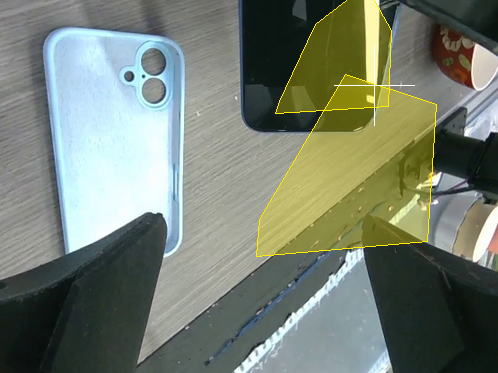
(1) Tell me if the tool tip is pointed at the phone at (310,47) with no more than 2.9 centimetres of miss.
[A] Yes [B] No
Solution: [B]
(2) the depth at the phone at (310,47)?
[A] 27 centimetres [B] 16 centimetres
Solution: [B]
